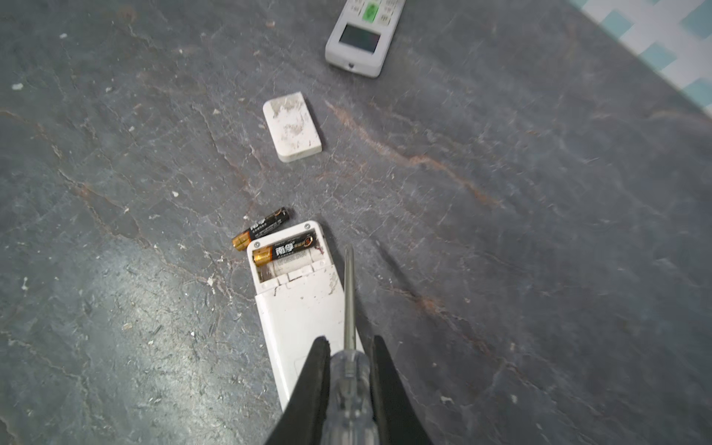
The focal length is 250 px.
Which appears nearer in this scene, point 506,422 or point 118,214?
point 506,422

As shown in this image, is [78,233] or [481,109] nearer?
[78,233]

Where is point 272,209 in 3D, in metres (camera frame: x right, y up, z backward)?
(-0.061, 0.003, -0.196)

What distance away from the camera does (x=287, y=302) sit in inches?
6.30

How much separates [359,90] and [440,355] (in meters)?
0.220

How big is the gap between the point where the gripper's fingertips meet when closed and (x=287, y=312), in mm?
75

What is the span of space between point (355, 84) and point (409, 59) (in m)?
0.066

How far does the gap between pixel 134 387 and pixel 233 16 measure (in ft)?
1.015

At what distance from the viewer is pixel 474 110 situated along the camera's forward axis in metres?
0.243

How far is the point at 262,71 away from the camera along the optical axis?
0.238 metres

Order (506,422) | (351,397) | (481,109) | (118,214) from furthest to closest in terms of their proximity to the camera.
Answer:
(481,109)
(118,214)
(506,422)
(351,397)

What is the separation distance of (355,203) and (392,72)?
139 mm

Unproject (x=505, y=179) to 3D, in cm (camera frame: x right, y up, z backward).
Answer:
(13.8, 2.8, -22.1)

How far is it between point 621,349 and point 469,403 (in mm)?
124

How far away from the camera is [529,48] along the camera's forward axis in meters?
0.277

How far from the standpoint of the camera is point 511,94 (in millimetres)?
253

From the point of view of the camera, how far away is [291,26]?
0.852 ft

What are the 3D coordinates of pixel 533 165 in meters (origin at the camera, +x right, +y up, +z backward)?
(0.168, 0.041, -0.228)

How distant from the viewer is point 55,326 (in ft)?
0.525

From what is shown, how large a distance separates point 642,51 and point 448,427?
46.0 cm

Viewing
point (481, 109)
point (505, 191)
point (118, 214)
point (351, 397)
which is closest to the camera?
point (351, 397)

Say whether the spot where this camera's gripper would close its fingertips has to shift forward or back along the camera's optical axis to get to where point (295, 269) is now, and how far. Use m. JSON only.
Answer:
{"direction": "forward", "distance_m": 0.081}

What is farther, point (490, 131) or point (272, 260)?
point (490, 131)

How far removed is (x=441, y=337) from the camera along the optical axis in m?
0.176

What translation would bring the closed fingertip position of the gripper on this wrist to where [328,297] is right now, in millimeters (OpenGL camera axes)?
(-13, -2, -69)

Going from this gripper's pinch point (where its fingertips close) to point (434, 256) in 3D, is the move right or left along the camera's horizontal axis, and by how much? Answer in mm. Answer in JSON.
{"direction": "right", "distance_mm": 67}

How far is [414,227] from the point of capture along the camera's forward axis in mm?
200
